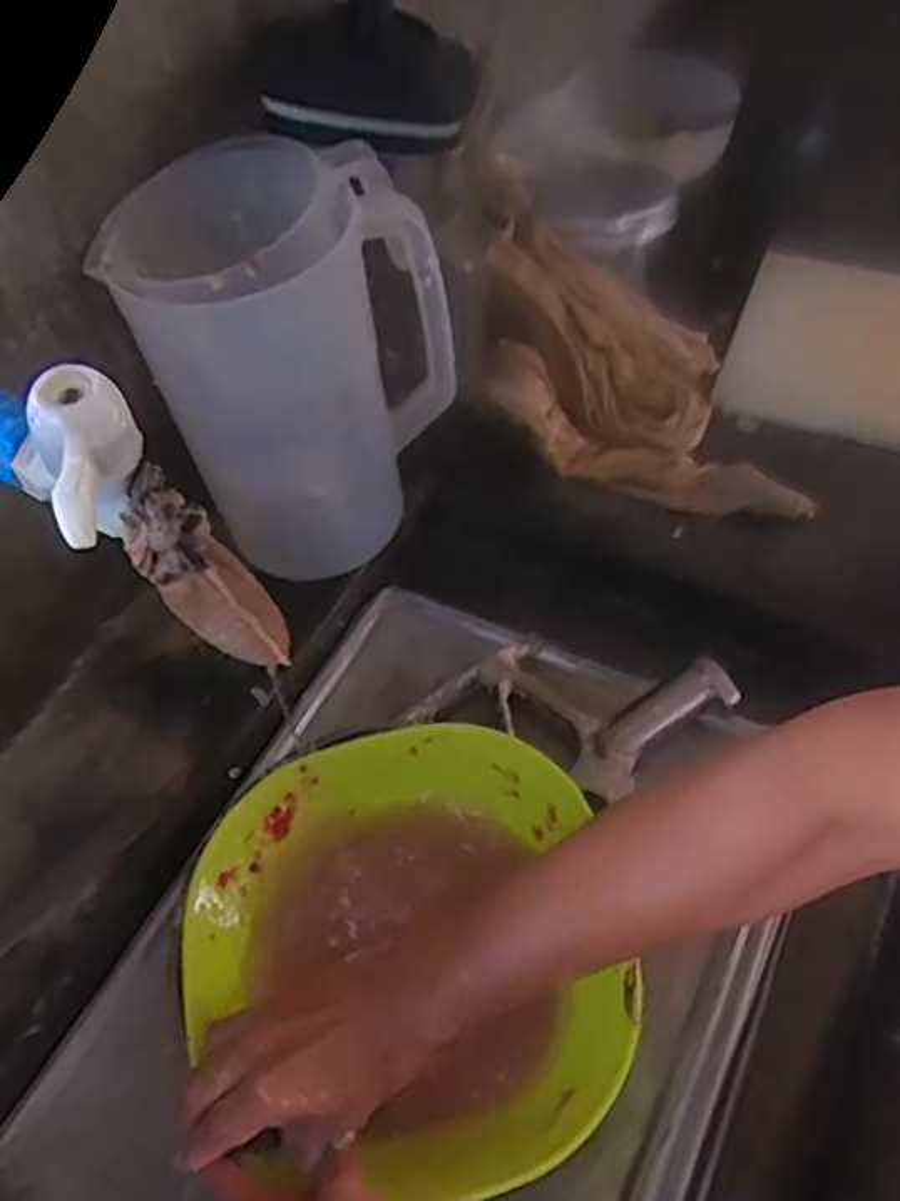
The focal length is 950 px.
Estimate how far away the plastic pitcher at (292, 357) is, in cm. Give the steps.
Edge pixels: (178, 157), (389, 541)
Physical size: about 29.6 cm
Size in pixels = sqrt((389 - 178)^2 + (541 - 157)^2) = 438 px
Depth = focal length * physical size / size in pixels = 950 * 29.6 / 438 = 64.2 cm
